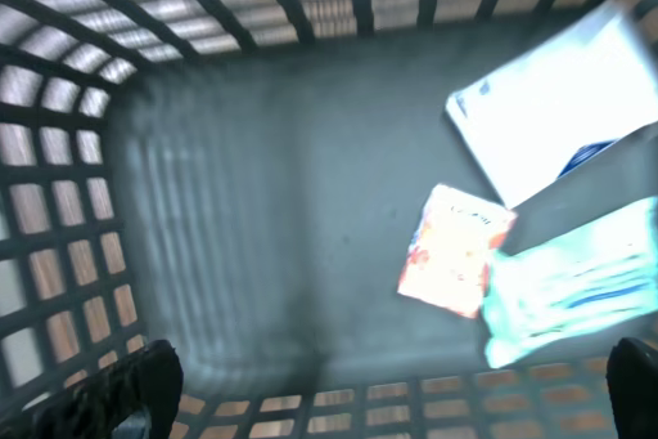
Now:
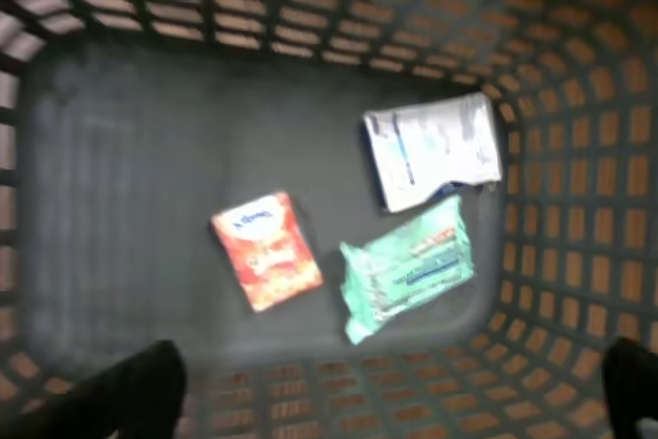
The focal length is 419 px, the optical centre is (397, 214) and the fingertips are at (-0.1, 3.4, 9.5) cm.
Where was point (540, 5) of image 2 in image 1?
out of view
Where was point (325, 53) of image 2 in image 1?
[375, 20]
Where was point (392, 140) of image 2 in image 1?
[487, 118]
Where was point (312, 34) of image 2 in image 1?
[348, 0]
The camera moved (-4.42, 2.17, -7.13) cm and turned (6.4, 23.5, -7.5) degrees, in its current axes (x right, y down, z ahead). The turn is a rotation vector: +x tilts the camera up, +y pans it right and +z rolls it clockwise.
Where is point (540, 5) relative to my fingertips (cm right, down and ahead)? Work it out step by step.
In image 1: out of view, so can't triangulate
Depth ≈ 23.4 cm
Right of the camera ≈ 8.1 cm
Down from the camera ≈ -11.8 cm
From the fingertips = (right, down, depth) − fingertips = (8.1, -11.8, 23.4) − (-0.1, 3.4, 9.5) = (8.2, -15.2, 13.9) cm
Between the fingers? no
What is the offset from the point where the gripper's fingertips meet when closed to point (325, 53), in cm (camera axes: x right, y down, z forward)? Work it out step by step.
In image 1: (375, 20)
Lens distortion: small
Corrected for the turn = (375, 20) rotated by (-6.4, -23.5, 7.5) degrees = (220, 46)
Parallax in x = 220 − 325 = -105 px
Pixels from centre = 220 − 397 = -177 px
Depth = (focal length × move right − pixels from centre × move ahead) ÷ parallax = (419 × (-4.42) − (-177) × (-7.13)) ÷ (-105) = (-1851.98 − 1262.01) ÷ (-105) = -3113.99 ÷ (-105) = 29.7 cm
Right of the camera = (x − centre x) × depth ÷ focal length = (325 − 397) × 29.7 ÷ 419 = -5.1 cm
Down from the camera = (y − centre y) × depth ÷ focal length = (53 − 214) × 29.7 ÷ 419 = -11.4 cm
From the fingertips = (right, down, depth) − fingertips = (-5.1, -11.4, 29.7) − (-0.1, 3.4, 9.5) = (-5.0, -14.8, 20.2) cm
Between the fingers? no
